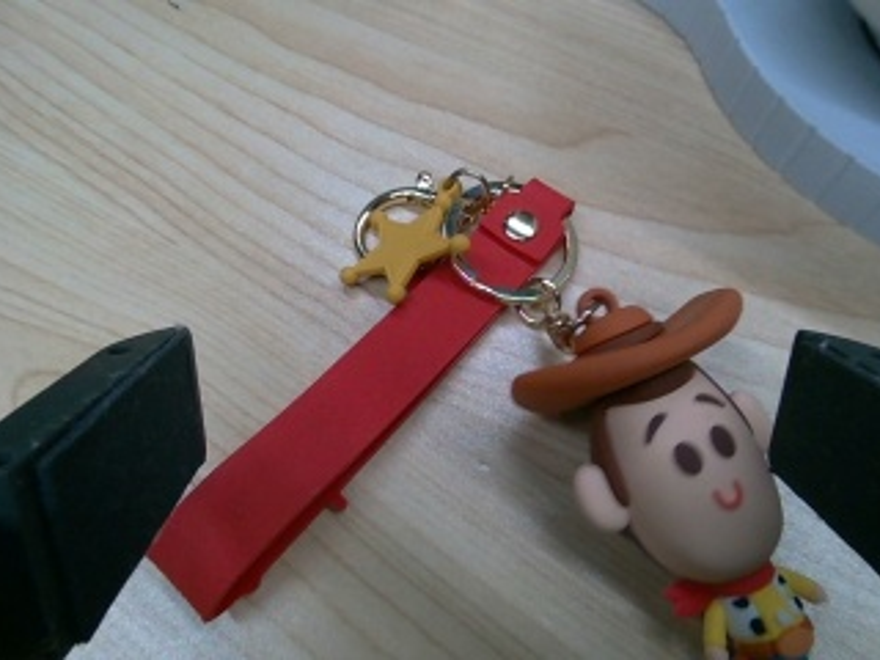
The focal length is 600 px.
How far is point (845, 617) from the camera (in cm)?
10.0
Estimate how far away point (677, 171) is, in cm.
14.3
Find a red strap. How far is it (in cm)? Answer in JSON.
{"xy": [265, 493], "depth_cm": 10.3}
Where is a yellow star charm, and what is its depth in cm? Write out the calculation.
Location: (413, 243)
Opposite edges: (350, 285), (458, 200)
Span in the image = √((458 − 350)² + (285 − 200)²) = 137 px
True span ≈ 3.0 cm
Distance = focal length × true span ÷ span in the image = 600 × 3.0 ÷ 137 = 13.1 cm
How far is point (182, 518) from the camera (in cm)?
10.1
